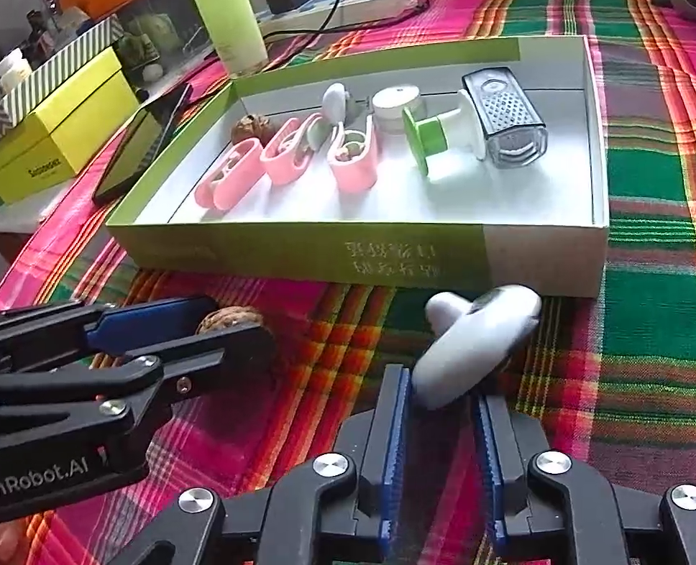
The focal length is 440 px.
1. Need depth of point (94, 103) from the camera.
Roughly 446 millimetres.
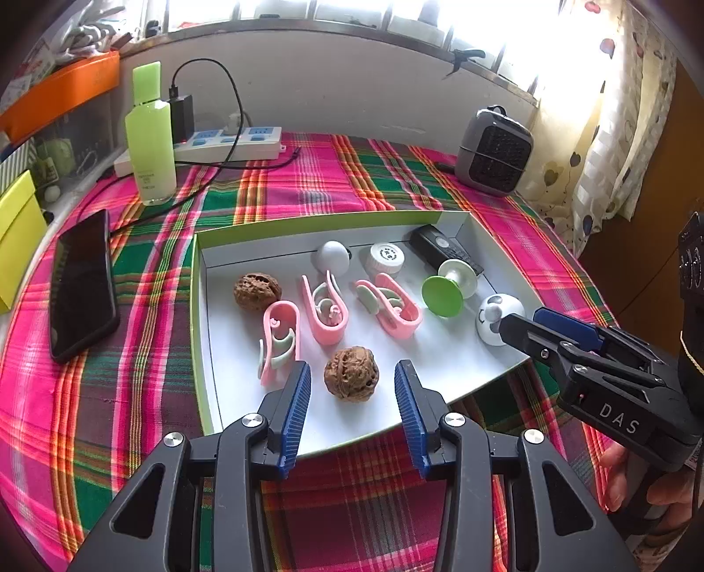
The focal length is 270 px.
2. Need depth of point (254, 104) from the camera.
Roughly 388 millimetres.
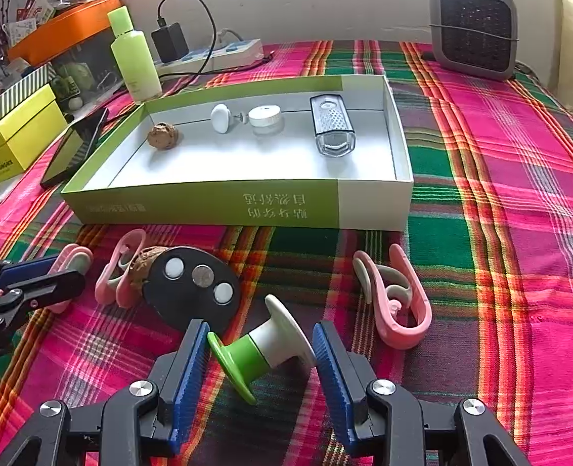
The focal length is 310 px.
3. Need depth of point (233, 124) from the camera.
Roughly 276 millimetres.
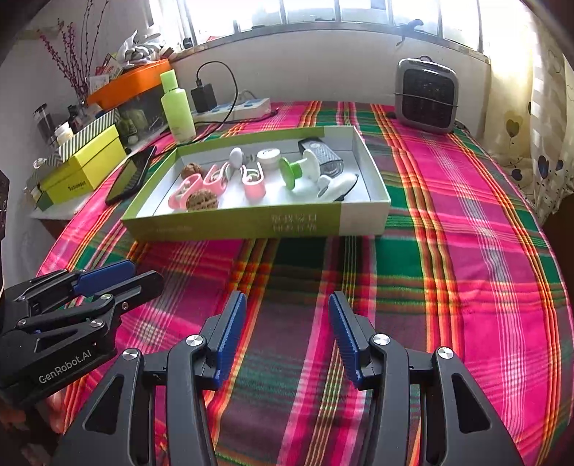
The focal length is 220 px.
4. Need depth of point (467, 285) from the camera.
Roughly 126 millimetres.
